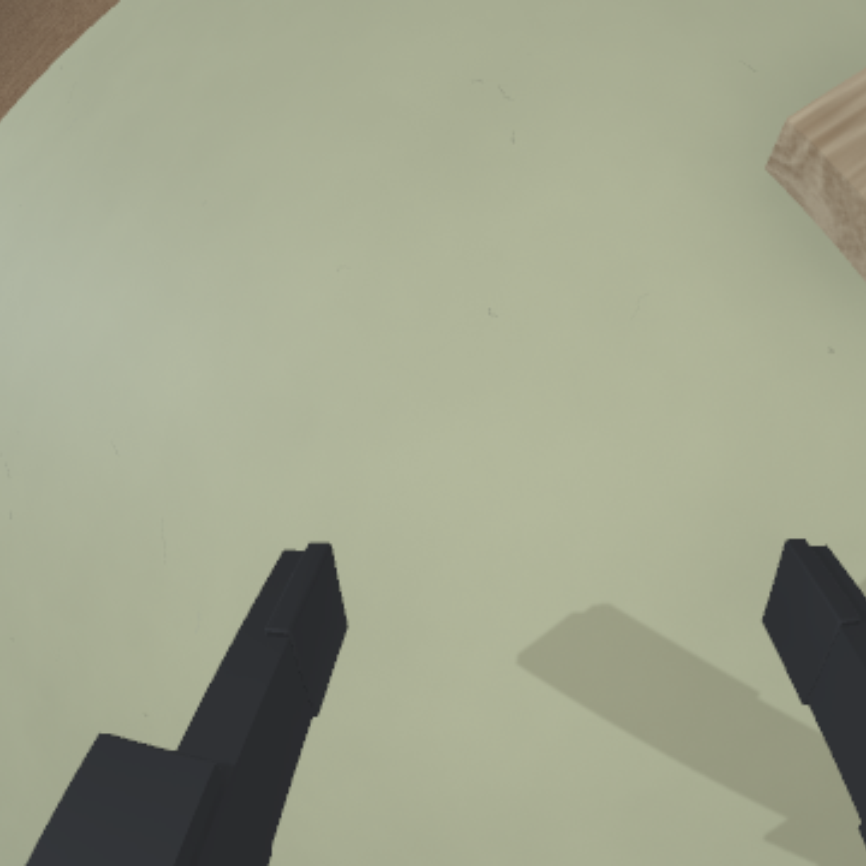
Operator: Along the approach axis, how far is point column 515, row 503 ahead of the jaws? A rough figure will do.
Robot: Roughly 3 cm ahead of the tips.
